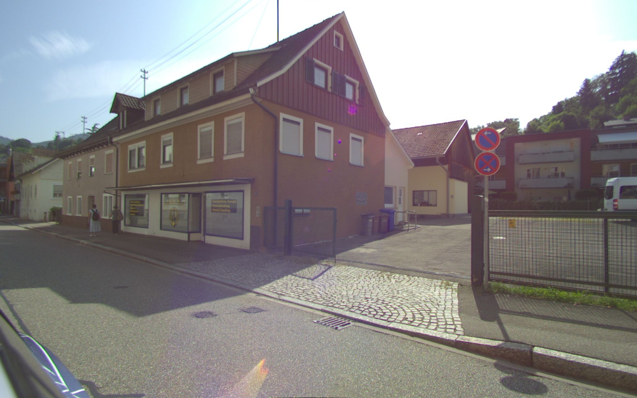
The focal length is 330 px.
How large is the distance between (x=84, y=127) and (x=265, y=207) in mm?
42354

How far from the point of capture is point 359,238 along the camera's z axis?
1440 centimetres

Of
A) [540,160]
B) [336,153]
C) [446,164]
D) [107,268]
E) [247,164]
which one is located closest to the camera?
[107,268]

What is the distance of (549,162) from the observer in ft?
129

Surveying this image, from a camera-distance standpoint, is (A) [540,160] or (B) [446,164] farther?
(A) [540,160]

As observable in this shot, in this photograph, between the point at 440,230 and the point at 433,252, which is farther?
the point at 440,230

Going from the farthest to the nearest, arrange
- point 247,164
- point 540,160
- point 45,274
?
point 540,160 → point 247,164 → point 45,274

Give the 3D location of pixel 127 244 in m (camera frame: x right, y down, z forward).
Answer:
(-8.10, 1.98, 14.44)

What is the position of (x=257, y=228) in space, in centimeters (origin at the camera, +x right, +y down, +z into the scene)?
(-187, 99, 1109)

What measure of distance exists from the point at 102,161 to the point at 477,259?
872 inches

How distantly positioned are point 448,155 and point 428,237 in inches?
539

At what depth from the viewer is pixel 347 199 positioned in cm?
1480

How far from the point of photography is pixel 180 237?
47.2 feet

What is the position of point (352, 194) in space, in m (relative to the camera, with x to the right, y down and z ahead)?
(1.76, -0.17, 15.10)

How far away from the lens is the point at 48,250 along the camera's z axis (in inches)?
501

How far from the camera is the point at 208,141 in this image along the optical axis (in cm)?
1317

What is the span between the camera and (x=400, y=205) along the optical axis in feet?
64.6

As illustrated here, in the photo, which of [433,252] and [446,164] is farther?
[446,164]

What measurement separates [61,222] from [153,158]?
57.2 ft

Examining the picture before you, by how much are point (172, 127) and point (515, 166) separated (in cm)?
4304

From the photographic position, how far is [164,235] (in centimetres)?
1537

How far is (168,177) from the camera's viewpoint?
603 inches

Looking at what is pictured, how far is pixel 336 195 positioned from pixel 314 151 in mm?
2225
